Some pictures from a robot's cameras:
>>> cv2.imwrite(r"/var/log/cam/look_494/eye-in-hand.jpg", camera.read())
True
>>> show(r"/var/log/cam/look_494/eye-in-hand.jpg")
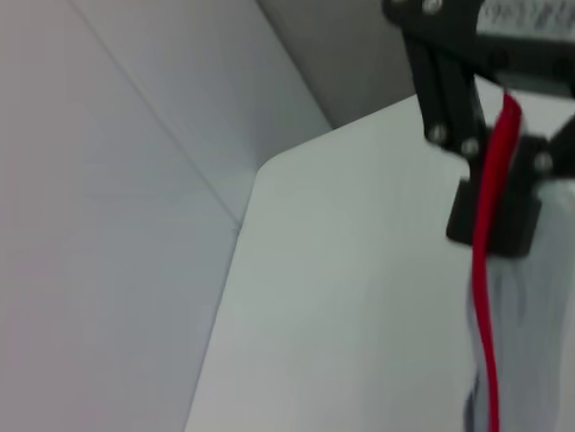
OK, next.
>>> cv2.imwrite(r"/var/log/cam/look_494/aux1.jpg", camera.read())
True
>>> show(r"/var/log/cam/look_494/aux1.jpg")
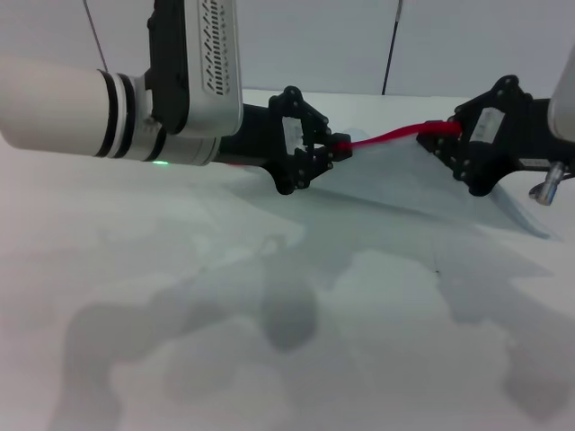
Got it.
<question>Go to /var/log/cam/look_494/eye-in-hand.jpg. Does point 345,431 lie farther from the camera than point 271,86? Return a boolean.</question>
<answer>false</answer>
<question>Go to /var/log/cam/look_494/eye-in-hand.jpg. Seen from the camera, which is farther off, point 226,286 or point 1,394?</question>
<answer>point 226,286</answer>
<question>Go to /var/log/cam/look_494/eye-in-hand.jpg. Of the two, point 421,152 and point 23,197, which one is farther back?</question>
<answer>point 421,152</answer>
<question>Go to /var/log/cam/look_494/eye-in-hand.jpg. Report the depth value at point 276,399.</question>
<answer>51.5 centimeters</answer>
